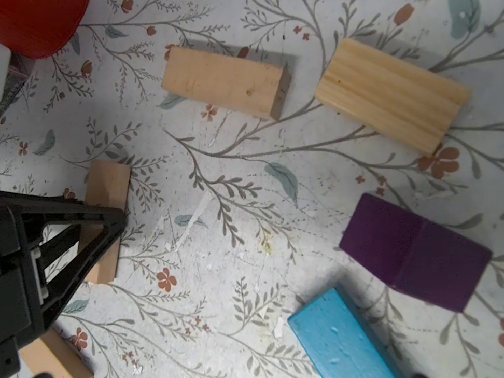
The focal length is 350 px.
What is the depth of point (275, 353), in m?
0.189
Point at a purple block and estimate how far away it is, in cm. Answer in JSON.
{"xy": [413, 252], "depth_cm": 13.6}
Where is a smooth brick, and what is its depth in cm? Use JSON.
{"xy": [224, 81], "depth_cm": 19.6}
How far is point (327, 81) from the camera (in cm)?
17.1
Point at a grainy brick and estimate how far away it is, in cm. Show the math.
Location: (390, 96)
Opposite edges: (329, 63), (451, 124)
Size in pixels = √((451 - 329)² + (124 - 63)²) = 136 px
Real size ≈ 6.0 cm
Distance = focal length · real size / size in pixels = 350 · 6.0 / 136 = 15.4 cm
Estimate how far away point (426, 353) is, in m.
0.159
